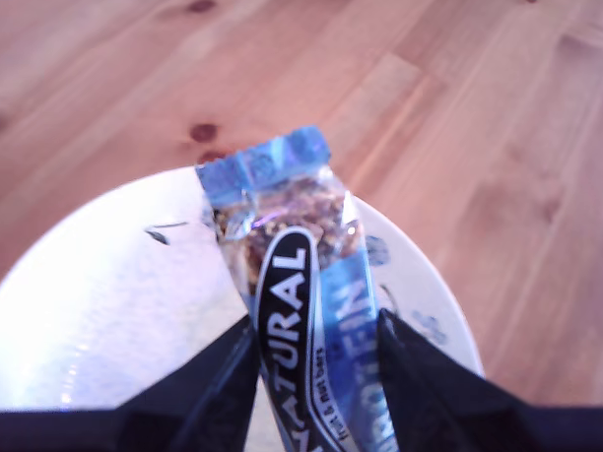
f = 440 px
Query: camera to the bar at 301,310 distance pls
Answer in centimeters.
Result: Roughly 11.1 centimeters
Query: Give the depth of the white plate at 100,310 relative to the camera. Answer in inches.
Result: Roughly 7.7 inches
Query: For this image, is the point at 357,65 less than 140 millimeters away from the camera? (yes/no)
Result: No
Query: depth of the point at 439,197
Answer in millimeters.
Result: Roughly 258 millimeters
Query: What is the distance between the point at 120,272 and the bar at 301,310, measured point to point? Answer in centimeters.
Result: Roughly 12.1 centimeters
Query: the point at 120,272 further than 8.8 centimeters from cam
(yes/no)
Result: Yes
